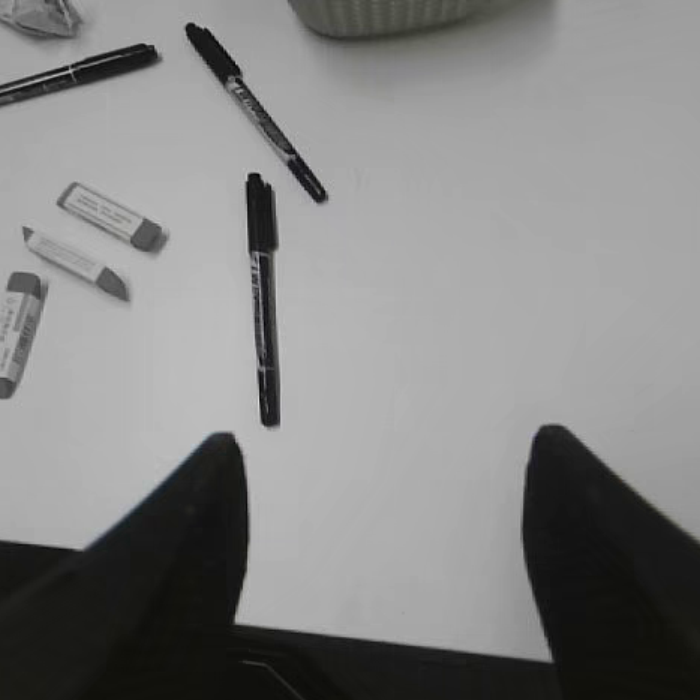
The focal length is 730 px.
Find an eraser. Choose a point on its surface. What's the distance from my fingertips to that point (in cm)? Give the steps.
Where the fingertips would meet: pixel (389, 485), depth ≈ 12.1 cm
Eraser: pixel (132, 228), depth ≈ 39.9 cm
Ahead = object depth − fingertip depth = 39.9 − 12.1 = 27.8 cm
Right of the fingertips ≈ -14.1 cm
Down from the fingertips ≈ -8.1 cm
Straight-line distance = √(ahead² + right² + down²) = √(27.8² + (-14.1)² + (-8.1)²) = 32.2 cm
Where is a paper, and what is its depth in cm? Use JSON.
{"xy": [42, 26], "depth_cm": 44.2}
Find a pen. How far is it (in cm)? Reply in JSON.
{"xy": [206, 44], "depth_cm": 43.8}
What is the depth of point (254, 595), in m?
0.352
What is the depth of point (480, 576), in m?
0.352
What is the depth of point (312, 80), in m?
0.440
